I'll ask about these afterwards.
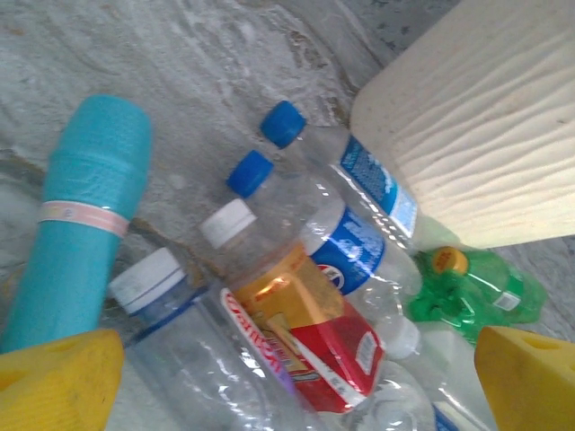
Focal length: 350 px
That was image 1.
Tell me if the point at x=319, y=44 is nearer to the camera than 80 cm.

Yes.

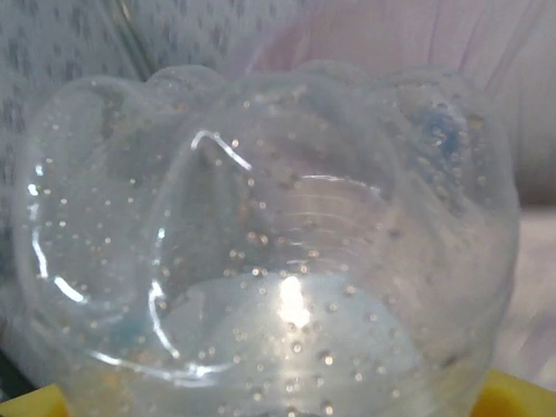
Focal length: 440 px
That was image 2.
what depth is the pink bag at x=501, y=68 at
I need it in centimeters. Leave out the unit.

34.9

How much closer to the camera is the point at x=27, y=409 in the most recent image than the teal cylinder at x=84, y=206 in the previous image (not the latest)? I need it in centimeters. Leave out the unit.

8.8

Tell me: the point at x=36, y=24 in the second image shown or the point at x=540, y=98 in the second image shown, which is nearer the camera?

point at x=540, y=98 in the second image shown

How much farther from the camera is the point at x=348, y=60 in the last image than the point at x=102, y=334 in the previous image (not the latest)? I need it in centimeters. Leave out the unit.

24.6

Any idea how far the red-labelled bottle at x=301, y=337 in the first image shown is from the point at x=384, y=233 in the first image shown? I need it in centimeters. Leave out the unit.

11.3

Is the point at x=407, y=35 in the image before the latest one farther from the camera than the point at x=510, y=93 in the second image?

Yes.

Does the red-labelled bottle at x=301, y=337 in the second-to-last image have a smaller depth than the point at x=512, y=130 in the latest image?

Yes.

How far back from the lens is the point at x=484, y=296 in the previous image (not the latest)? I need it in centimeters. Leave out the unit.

34.5

